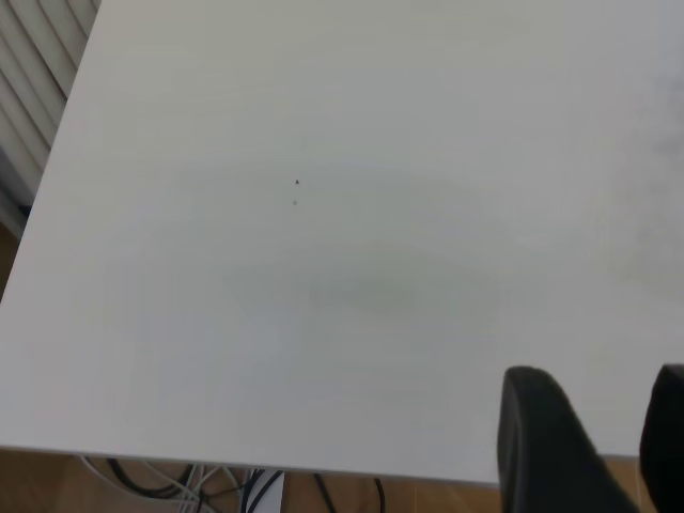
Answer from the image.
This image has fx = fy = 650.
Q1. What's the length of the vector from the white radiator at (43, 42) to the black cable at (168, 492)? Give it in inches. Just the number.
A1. 27.2

